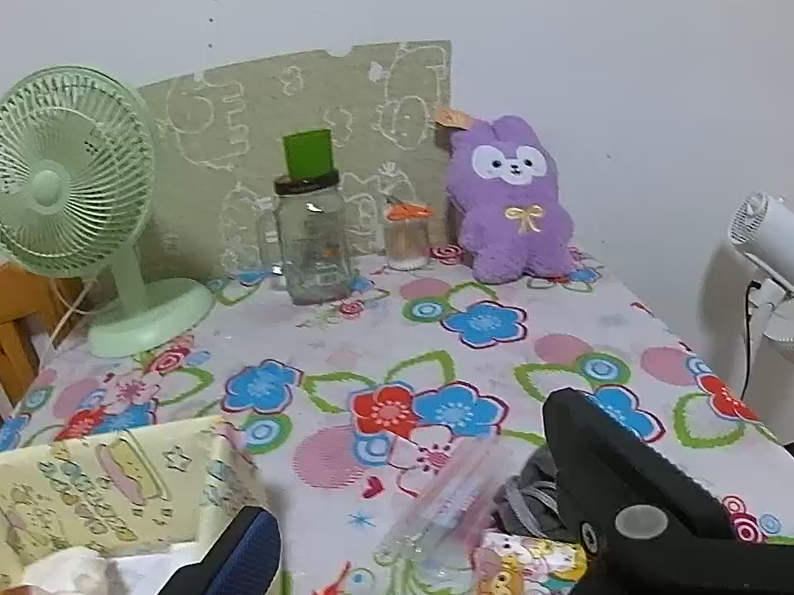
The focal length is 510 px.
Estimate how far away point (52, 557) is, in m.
0.21
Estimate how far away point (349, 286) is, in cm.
55.3
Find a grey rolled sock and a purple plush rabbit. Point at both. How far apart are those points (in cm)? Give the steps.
Grey rolled sock: pixel (529, 497), depth ≈ 25.7 cm
Purple plush rabbit: pixel (515, 199), depth ≈ 54.9 cm
Difference in the image plane ≈ 25.9 cm
Depth difference = 54.9 - 25.7 = 29.2 cm
Distance = sqrt(difference in the image plane^2 + depth difference^2) = sqrt(25.9^2 + 29.2^2) = 39.0 cm
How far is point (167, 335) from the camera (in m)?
0.49
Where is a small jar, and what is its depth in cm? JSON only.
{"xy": [407, 237], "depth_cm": 59.0}
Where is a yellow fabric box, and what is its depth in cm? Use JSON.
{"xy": [74, 539], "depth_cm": 22.5}
